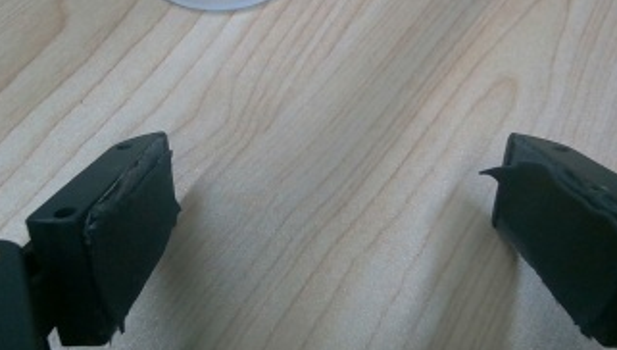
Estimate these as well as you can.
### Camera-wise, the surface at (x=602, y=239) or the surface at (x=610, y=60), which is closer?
surface at (x=602, y=239)

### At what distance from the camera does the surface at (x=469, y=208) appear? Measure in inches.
4.1

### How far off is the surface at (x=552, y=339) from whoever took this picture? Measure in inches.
3.7

